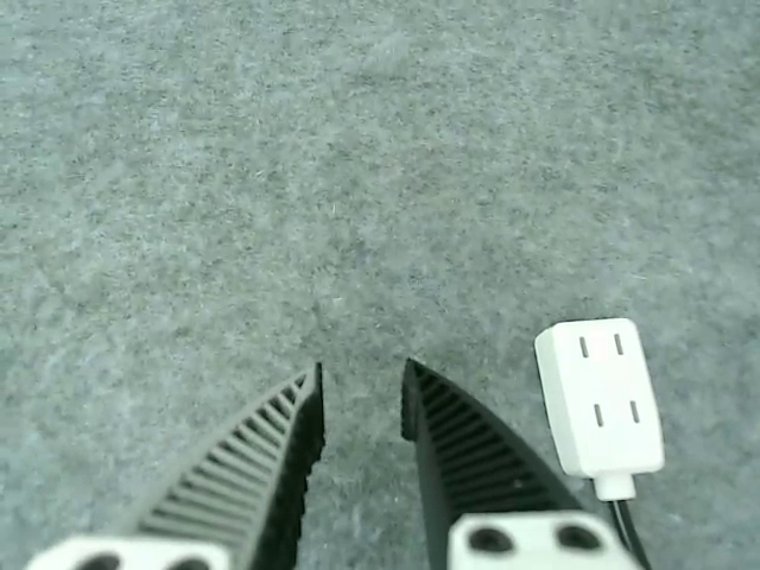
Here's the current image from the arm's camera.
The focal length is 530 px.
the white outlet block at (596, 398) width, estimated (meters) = 0.033
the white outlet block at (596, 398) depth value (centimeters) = 17.0
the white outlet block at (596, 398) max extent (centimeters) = 5.6
